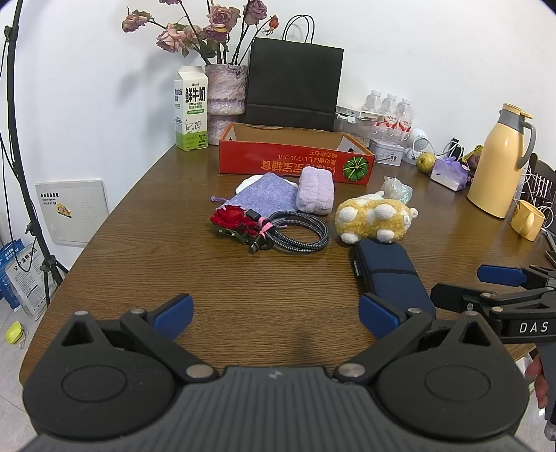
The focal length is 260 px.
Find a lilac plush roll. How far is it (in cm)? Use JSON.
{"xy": [315, 192], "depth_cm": 38.1}
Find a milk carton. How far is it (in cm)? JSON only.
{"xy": [190, 85], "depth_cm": 55.9}
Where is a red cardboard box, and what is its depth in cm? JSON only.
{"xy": [250, 150], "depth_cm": 49.0}
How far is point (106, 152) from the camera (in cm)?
77.6
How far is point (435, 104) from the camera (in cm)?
75.8
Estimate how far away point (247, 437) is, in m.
0.038
